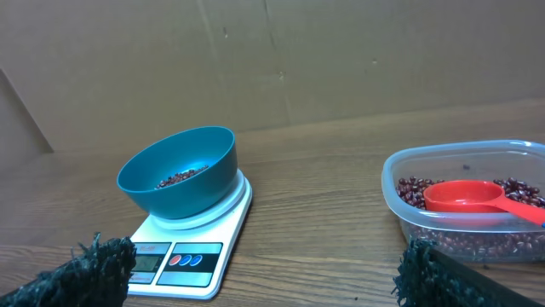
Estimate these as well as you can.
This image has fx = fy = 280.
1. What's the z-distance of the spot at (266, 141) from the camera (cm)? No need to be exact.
60 cm
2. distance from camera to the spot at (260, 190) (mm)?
445 mm
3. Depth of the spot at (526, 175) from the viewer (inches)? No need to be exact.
11 in
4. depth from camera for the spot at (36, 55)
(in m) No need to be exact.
0.73 m
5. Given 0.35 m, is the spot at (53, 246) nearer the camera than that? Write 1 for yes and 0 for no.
0
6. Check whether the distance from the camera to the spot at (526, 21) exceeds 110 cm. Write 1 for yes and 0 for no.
0
